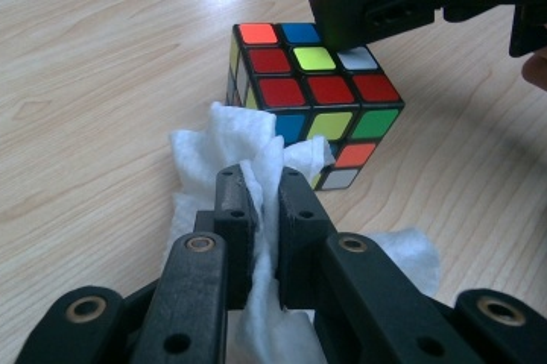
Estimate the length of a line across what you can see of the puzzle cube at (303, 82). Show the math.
Physical size ≈ 7.4 cm
Endpoints: (243, 24), (373, 149)
Size in pixels = √((373 - 243)² + (149 - 24)²) = 180 px
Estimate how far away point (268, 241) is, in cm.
8.8
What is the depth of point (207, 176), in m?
0.119
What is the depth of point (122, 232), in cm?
14.4
